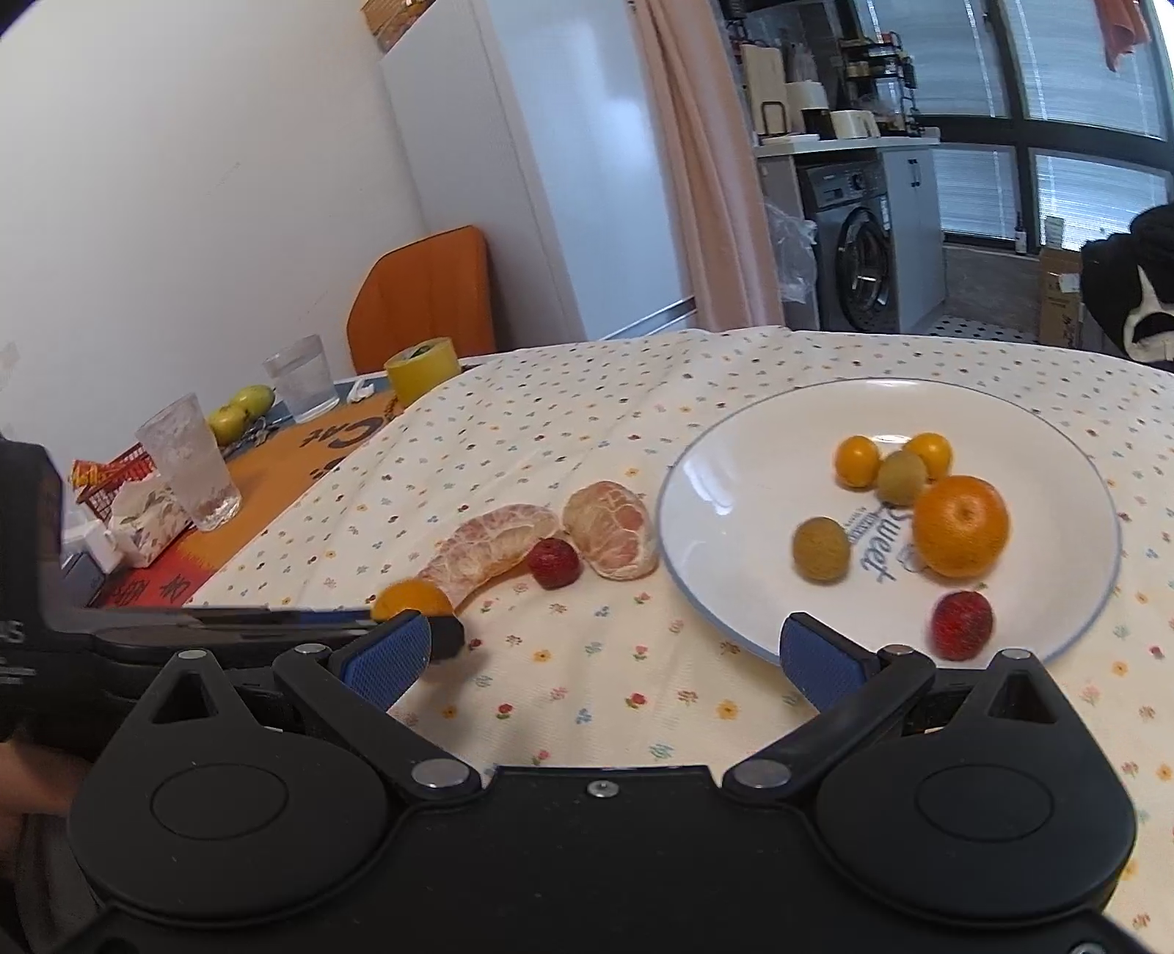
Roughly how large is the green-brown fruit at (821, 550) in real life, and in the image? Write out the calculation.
Physical span ≈ 2.7 cm
Edge pixels: (821, 516), (821, 582)
Span in the image = 582 − 516 = 66 px
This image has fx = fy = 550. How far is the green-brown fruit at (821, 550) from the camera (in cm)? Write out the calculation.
Depth = focal length × physical span / span in the image = 550 × 2.7 / 66 = 22.5 cm
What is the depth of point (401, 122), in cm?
108.9
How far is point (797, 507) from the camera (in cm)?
26.1
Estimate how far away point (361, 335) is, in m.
1.230
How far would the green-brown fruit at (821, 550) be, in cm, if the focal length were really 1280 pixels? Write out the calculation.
Depth = focal length × physical span / span in the image = 1280 × 2.7 / 66 = 52.4 cm
